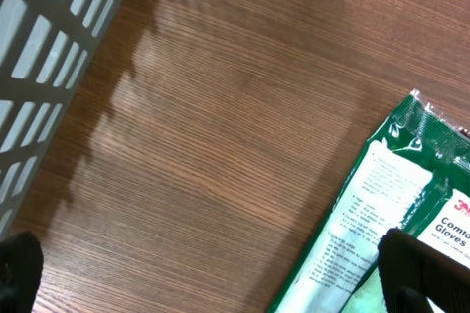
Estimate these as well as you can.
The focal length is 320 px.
- Which direction, left or right, aligns the end effector with the grey basket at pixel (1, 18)?
A. right
B. left
- B
- Estimate how much forward motion is left before the fingertips draw even with the packet.
A. 0.398 metres
B. 0.189 metres
C. 0.274 metres
D. 0.130 metres
- D
- Align with the packet: left or right?
A. left
B. right
- B
- What's the along-axis gap between the gripper tips and the grey basket?
A. 0.020 metres
B. 0.037 metres
- B
